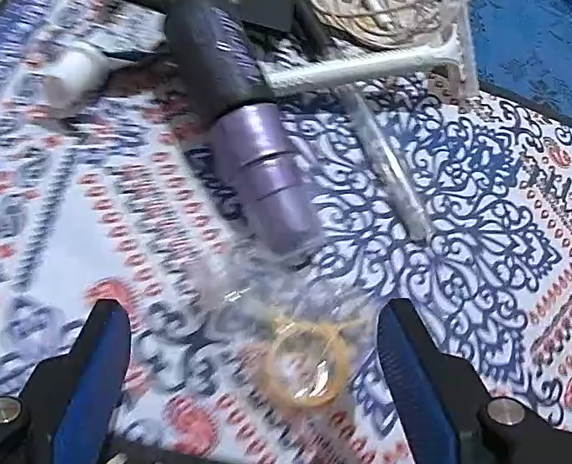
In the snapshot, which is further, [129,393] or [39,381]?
[129,393]

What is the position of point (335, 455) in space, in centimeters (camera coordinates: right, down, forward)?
(1.4, 6.3, 13.6)

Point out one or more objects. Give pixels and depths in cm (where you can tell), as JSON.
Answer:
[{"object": "purple tube", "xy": [244, 126], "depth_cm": 14.3}, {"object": "crumpled clear wrapper", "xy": [296, 344]}]

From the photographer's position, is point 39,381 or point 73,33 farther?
point 73,33

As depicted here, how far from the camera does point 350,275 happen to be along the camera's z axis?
0.160 metres

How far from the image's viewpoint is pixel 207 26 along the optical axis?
0.146 metres

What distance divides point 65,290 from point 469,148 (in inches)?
6.20

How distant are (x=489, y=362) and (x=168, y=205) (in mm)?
116

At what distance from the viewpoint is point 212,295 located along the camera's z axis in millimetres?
145

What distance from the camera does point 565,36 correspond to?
0.859 ft

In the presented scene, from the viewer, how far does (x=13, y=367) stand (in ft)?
0.397

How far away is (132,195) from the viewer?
15.1 centimetres

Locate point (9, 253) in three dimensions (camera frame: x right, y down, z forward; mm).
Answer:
(-79, 8, 133)

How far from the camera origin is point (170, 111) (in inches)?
6.57

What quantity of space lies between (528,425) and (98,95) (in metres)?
0.156

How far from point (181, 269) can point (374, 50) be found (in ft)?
0.411

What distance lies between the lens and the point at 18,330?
12.6 cm

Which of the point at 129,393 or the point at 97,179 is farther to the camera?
the point at 97,179
